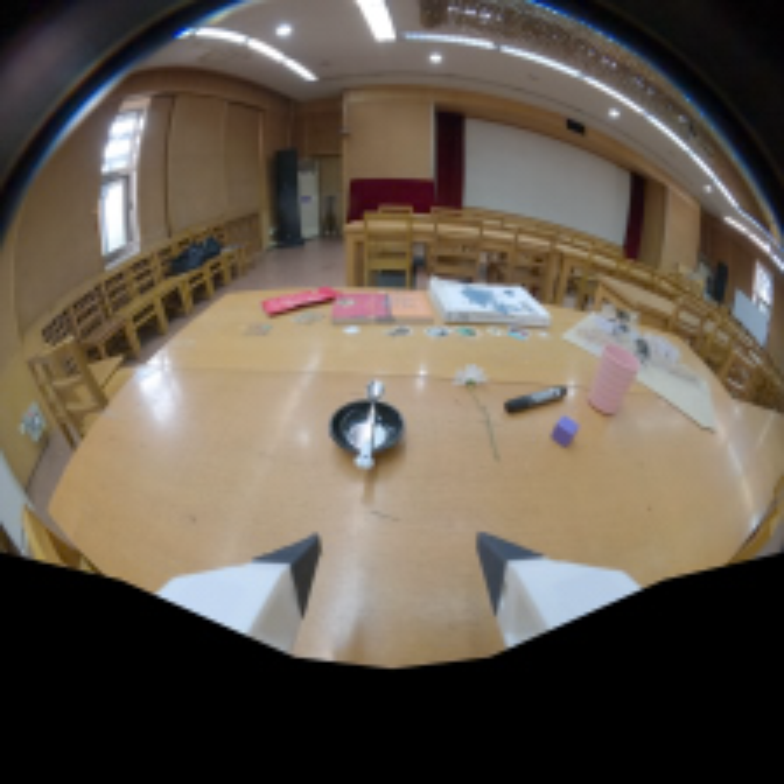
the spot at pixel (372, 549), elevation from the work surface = 0.0 centimeters.
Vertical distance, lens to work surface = 29.2 centimeters.
